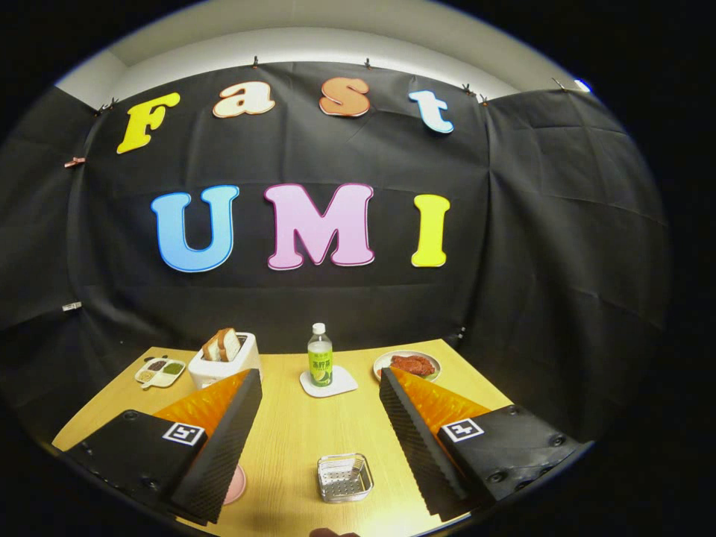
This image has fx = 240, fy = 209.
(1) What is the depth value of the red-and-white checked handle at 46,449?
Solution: No red-and-white checked handle visible
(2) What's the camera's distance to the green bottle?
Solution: About 53.7cm
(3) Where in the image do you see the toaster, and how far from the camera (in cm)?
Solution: 224,369, 40.3cm
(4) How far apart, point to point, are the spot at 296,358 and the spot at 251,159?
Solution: About 78.8cm
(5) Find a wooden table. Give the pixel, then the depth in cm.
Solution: 287,432, 38.6cm
